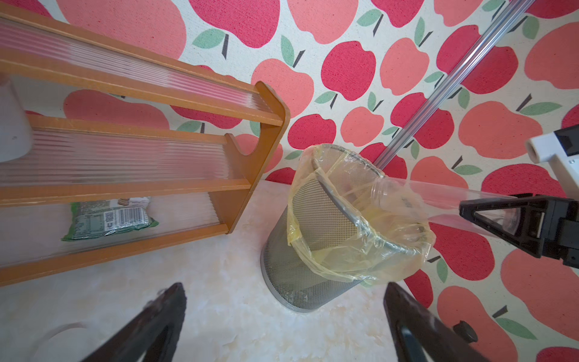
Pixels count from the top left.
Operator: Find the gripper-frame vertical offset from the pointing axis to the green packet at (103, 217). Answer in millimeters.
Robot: 121 down
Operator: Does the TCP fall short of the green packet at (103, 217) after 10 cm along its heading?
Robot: yes
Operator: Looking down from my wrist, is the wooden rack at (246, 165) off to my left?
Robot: yes
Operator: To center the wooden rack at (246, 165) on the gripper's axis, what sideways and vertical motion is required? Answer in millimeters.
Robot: 76 left and 69 down
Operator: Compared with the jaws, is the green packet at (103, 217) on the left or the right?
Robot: left
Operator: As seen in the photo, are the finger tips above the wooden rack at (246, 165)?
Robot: no
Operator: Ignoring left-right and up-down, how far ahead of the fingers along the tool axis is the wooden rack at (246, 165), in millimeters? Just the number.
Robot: 298
